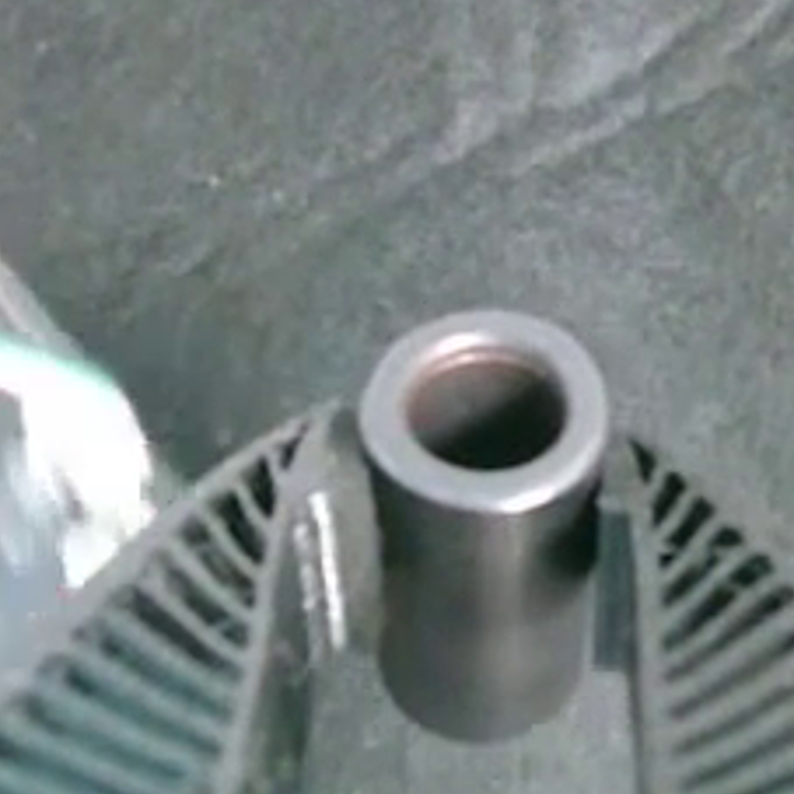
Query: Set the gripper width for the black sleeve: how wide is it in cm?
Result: Approx. 1.7 cm
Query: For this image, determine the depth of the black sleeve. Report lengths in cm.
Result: Approx. 12.9 cm
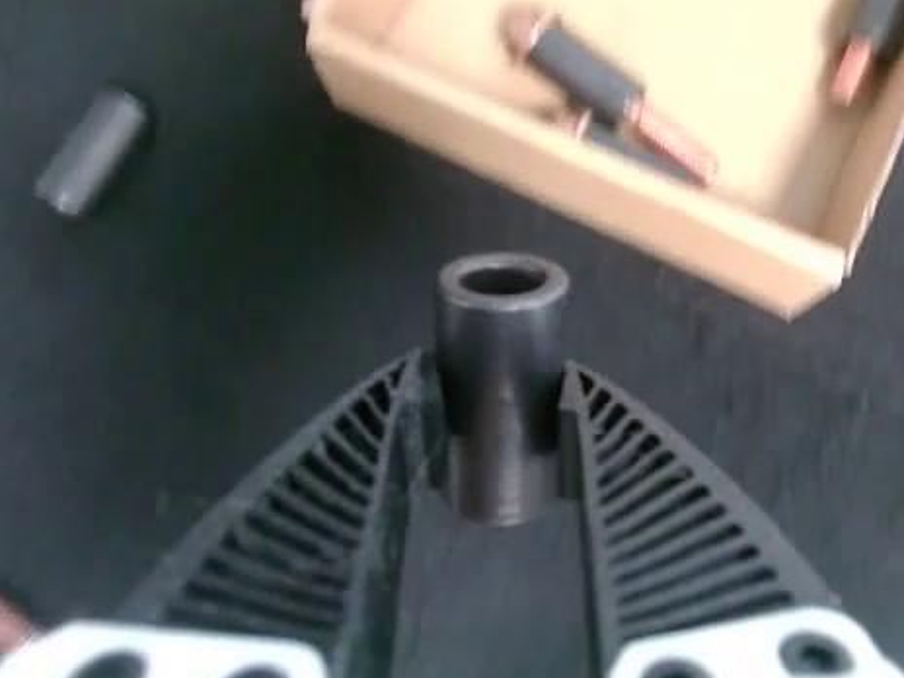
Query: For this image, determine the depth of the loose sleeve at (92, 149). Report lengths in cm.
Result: Approx. 24.9 cm
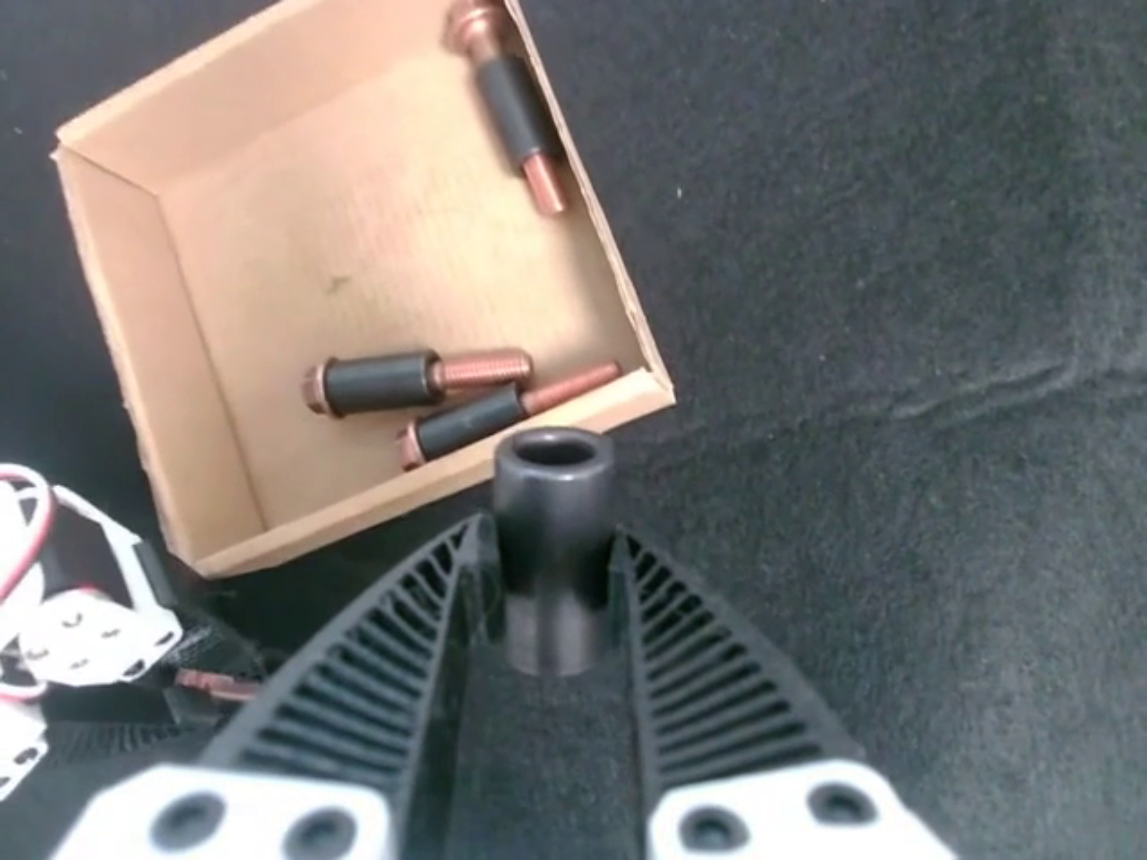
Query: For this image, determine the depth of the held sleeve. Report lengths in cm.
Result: Approx. 12.7 cm
